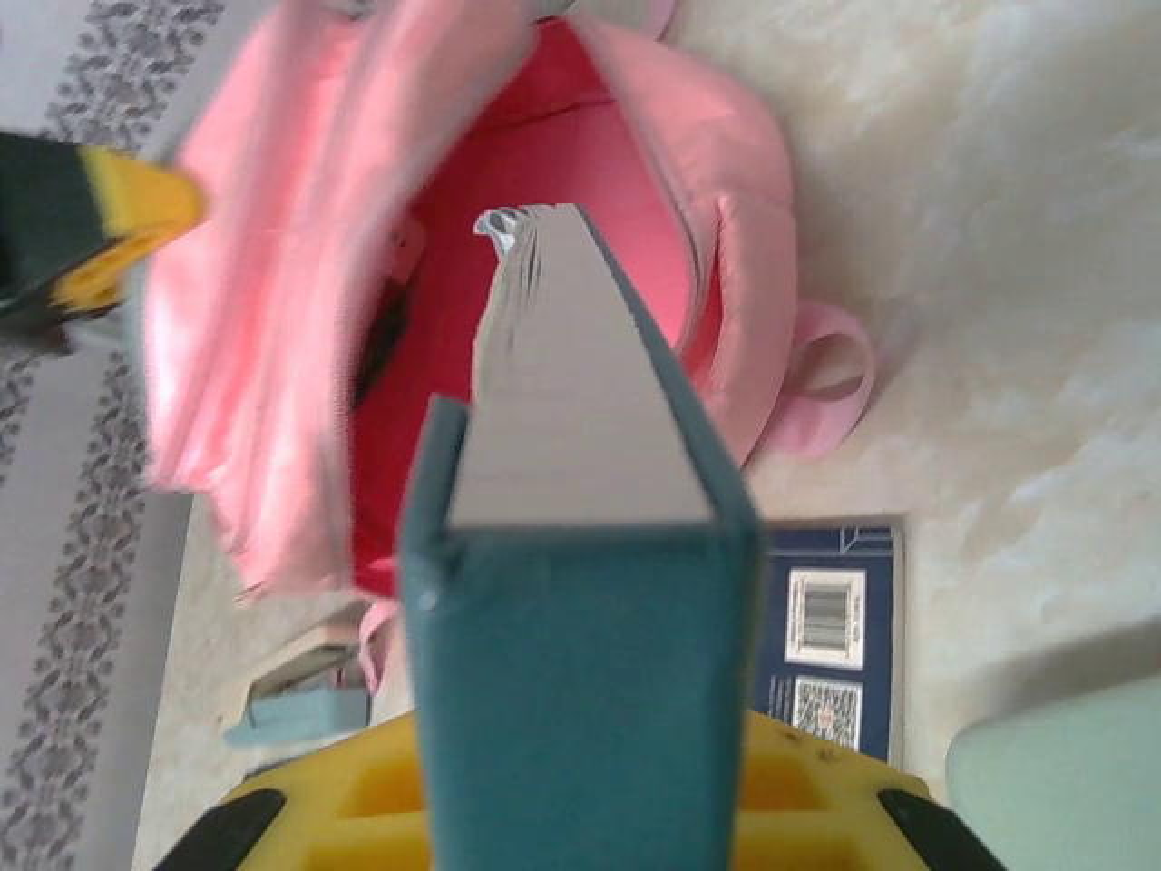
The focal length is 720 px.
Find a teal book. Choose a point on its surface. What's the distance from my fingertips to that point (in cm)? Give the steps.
Where the fingertips would meet: at (585, 712), depth ≈ 9.3 cm
Teal book: at (581, 545), depth ≈ 4.1 cm
Forward = object depth - fingertip depth = 4.1 - 9.3 = -5.2 cm
Right of the fingertips ≈ -0.1 cm
Down from the fingertips ≈ -2.9 cm
Straight-line distance = sqrt(forward^2 + right^2 + down^2) = sqrt((-5.2)^2 + (-0.1)^2 + (-2.9)^2) = 6.0 cm
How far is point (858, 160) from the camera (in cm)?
30.6
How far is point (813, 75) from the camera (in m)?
0.34
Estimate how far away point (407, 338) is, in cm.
45.6
